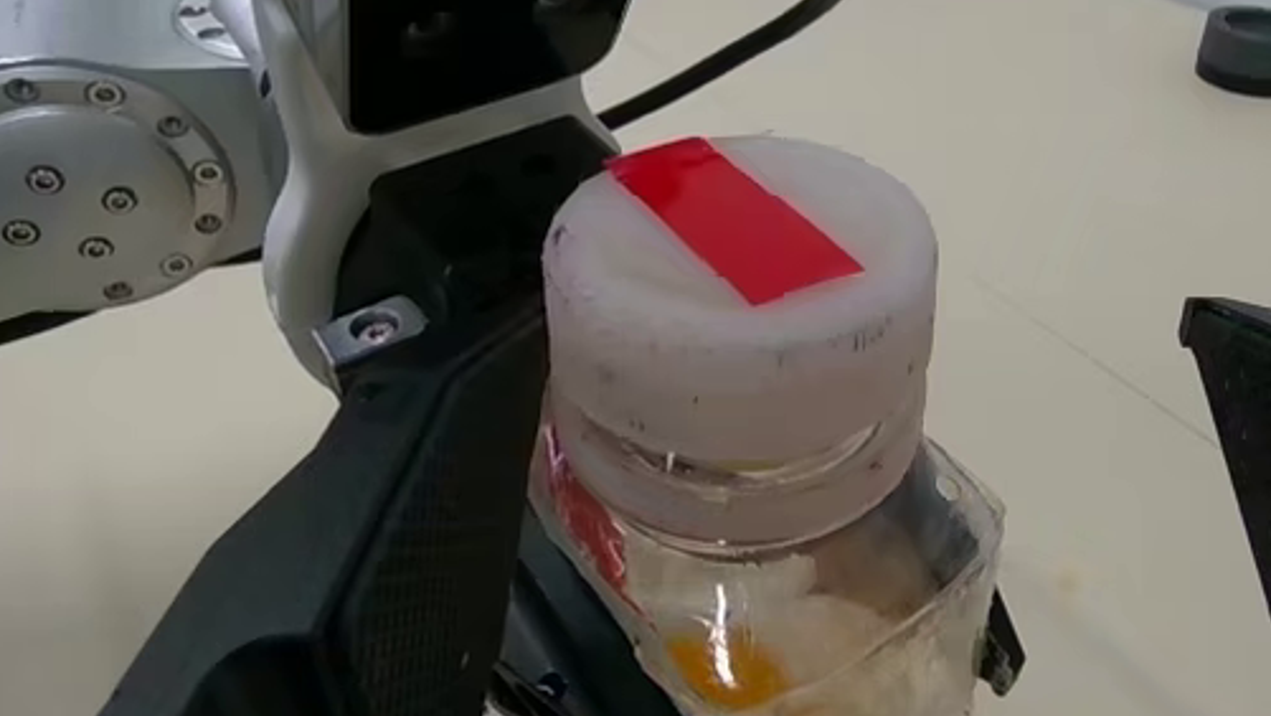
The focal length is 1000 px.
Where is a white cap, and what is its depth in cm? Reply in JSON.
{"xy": [696, 374], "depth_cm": 9.3}
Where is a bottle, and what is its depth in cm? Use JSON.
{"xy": [742, 478], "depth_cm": 9.9}
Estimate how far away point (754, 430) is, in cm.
9.5
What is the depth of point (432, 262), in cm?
14.1
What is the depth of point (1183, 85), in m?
0.607
